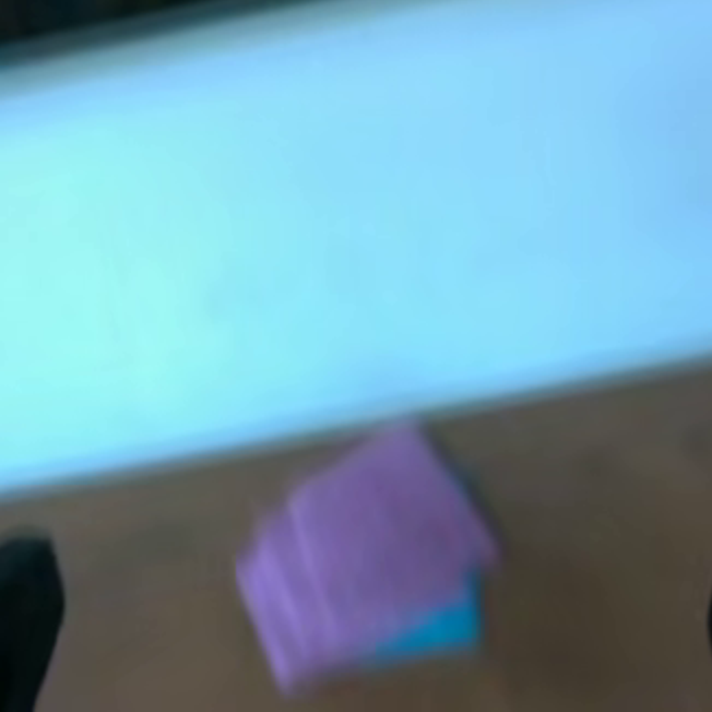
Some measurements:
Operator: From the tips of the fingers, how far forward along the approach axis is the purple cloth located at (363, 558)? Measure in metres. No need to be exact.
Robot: 0.31
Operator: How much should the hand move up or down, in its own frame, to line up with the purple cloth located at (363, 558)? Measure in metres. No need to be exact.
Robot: down by 0.30
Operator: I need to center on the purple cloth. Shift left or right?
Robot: left
